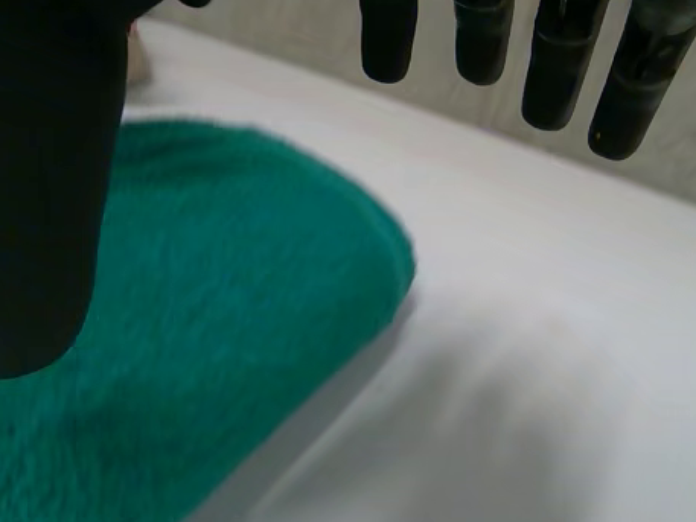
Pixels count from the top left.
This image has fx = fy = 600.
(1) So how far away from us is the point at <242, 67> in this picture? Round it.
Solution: 71 centimetres.
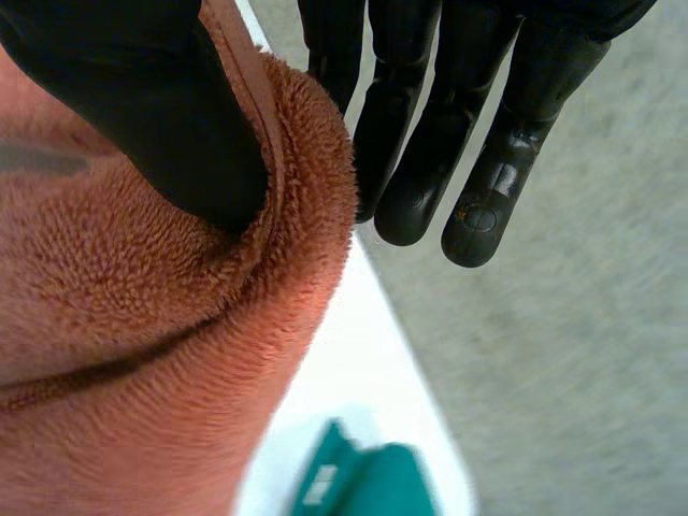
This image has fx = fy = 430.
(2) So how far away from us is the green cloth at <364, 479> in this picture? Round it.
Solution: 40 centimetres.
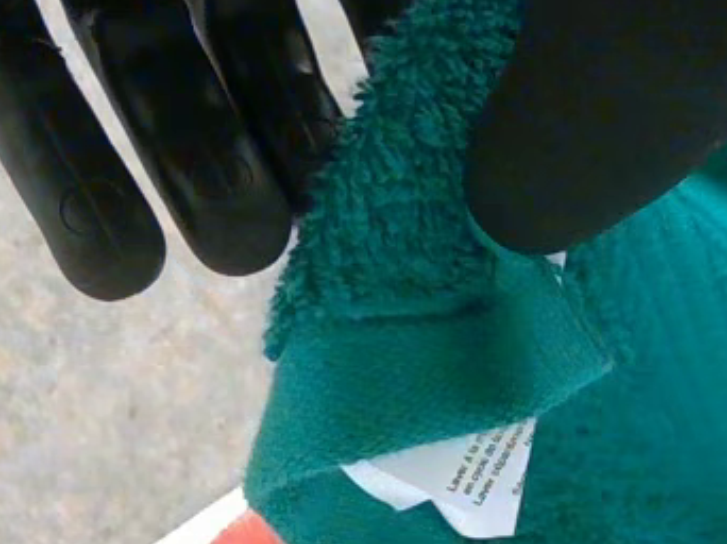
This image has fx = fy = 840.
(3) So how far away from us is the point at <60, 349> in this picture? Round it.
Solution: 63 centimetres.
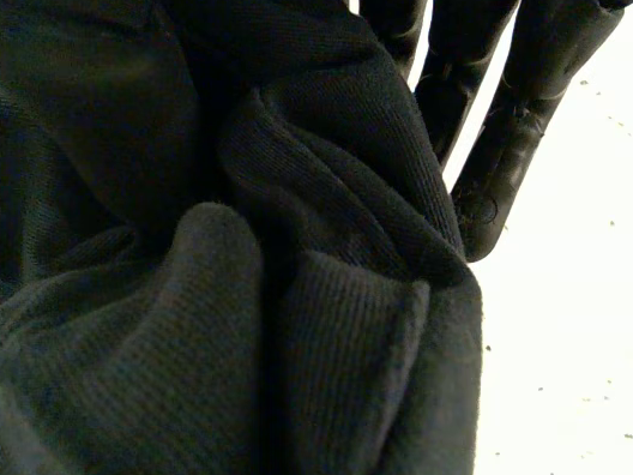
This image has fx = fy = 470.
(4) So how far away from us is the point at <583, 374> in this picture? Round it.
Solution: 46 centimetres.
